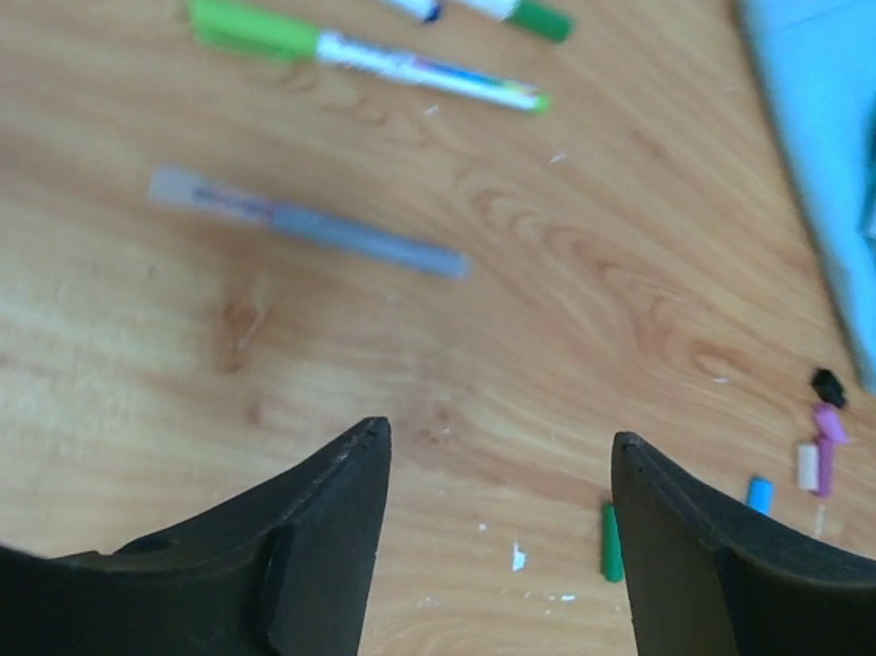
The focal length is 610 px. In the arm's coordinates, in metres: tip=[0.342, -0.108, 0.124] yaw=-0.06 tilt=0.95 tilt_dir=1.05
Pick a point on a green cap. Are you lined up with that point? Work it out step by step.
Green cap: pixel (232, 24)
Spot straight below the gripper: (354, 395)
Error right in the picture ~ -0.048 m
Error up in the picture ~ 0.126 m
Picture right, in the arm's axes = (cos(yaw), sin(yaw)) = (cos(-0.06), sin(-0.06)) = (0.998, -0.060)
Picture up, in the arm's axes = (-sin(yaw), cos(yaw)) = (0.060, 0.998)
Move = error right * picture right + error up * picture up = -0.048 * (0.998, -0.060) + 0.126 * (0.060, 0.998) = (-0.040, 0.129) m
New position = tip + move = (0.342, -0.108) + (-0.040, 0.129) = (0.302, 0.021) m
Distance to move = sqrt((-0.040)**2 + 0.129**2) = 0.135 m
Lined up (within 0.02 m)? 0.135 >= 0.02, so no
